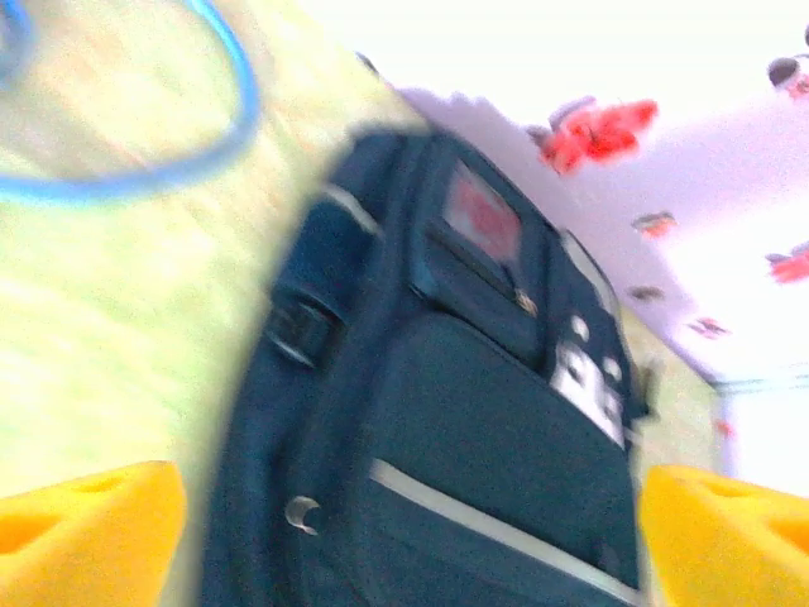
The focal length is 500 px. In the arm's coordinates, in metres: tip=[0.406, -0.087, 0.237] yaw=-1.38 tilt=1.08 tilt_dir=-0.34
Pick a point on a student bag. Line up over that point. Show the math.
Student bag: at (480, 430)
Where the gripper would land: (110, 469)
Offset right in the image ≈ 0.165 m
Offset up in the image ≈ 0.026 m
Image right, in the arm's axes = (cos(yaw), sin(yaw)) = (cos(-1.38), sin(-1.38)) = (0.190, -0.982)
Image up, in the arm's axes = (-sin(yaw), cos(yaw)) = (0.982, 0.190)
Move = offset right × image right + offset up × image up = 0.165 × (0.190, -0.982) + 0.026 × (0.982, 0.190) = (0.057, -0.157) m
Target = tip + move = (0.406, -0.087) + (0.057, -0.157) = (0.463, -0.244) m
Length of the move = √(0.057² + (-0.157)²) = 0.167 m
Lined up to begin with (within 0.02 m)? 0.167 ≥ 0.02, so no
